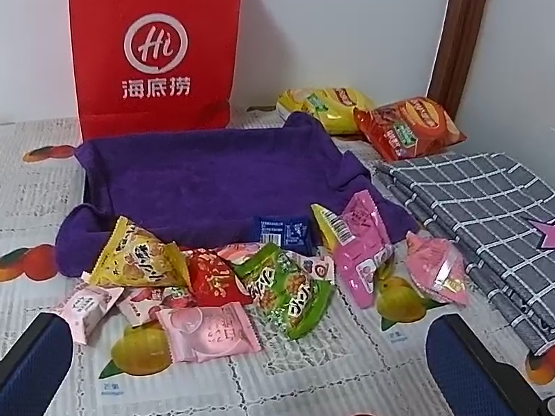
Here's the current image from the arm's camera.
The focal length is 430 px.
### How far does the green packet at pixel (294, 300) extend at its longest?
8 centimetres

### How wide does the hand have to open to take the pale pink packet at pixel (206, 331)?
4 centimetres

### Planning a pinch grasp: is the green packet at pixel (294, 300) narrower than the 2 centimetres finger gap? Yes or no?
no

